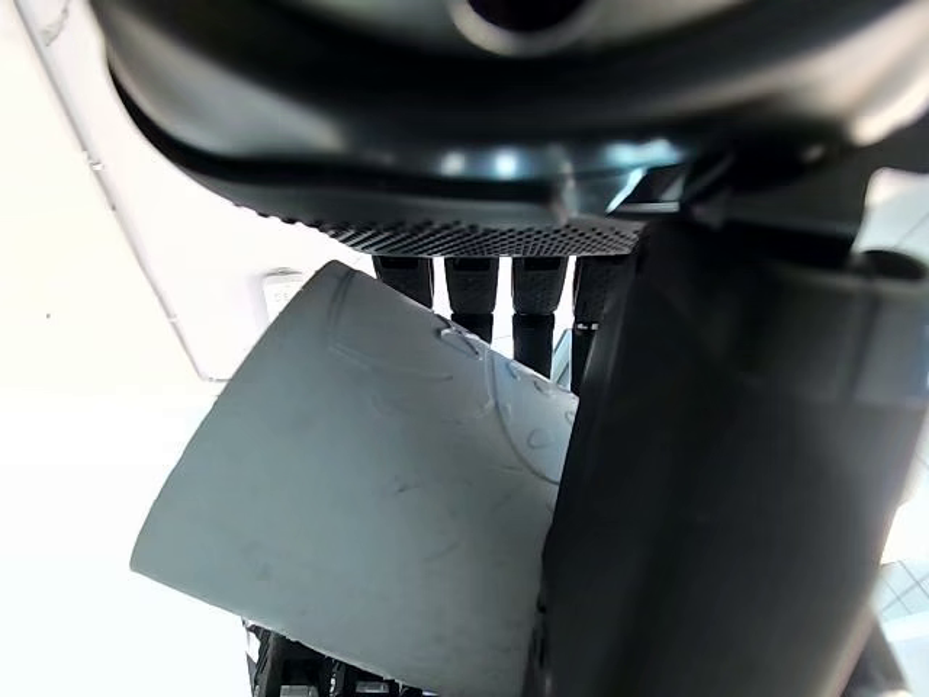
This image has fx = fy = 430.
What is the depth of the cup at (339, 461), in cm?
6.9
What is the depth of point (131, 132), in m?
0.505
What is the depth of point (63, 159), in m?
0.457
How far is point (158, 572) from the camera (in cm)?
6.4
